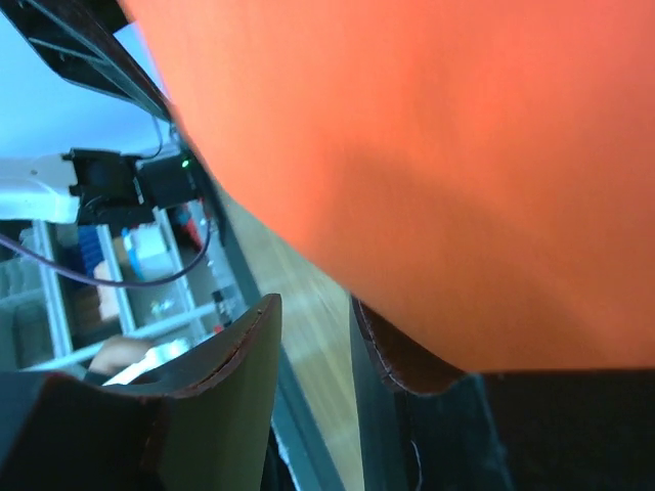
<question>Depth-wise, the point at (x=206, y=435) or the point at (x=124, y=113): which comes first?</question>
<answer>point at (x=206, y=435)</answer>
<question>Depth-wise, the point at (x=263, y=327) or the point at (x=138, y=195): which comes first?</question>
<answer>point at (x=263, y=327)</answer>
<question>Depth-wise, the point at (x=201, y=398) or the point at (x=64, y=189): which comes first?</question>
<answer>point at (x=201, y=398)</answer>
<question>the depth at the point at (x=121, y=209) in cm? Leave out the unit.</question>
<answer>46.7</answer>
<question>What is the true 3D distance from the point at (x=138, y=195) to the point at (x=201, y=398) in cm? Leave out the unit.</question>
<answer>48.6</answer>
